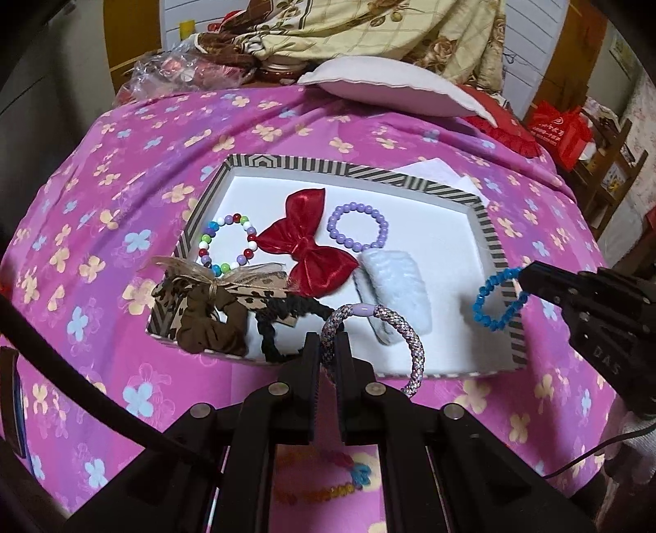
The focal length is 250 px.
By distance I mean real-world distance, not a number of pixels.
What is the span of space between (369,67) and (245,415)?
21.17 inches

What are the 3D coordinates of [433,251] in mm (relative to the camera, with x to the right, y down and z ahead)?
(121, -28, 271)

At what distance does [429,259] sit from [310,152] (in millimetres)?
231

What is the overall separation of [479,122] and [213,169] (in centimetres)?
68.2

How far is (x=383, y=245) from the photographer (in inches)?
10.24

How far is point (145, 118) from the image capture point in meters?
0.393

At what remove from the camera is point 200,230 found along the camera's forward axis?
23.3 centimetres

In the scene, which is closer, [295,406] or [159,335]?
[295,406]

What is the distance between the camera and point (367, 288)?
0.713 feet

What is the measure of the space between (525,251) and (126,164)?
2.254 ft

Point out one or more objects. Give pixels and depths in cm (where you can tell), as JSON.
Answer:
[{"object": "blue beaded bracelet", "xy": [497, 301]}, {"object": "brown bow", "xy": [204, 311]}, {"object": "purple bead bracelet", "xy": [358, 228]}, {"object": "purple woven bracelet", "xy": [390, 332]}, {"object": "striped-rim tray", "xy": [361, 170], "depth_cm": 28.1}, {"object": "red bow", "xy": [308, 242], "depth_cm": 22.8}]

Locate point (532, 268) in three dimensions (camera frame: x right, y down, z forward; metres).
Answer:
(0.145, -0.005, 0.135)

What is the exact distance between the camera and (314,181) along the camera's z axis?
29.9 cm

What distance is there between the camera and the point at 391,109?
442mm

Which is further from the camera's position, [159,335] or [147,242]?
[147,242]

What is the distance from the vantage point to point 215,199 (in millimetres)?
257

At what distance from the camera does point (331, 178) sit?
0.967 ft

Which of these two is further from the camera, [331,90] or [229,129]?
[331,90]
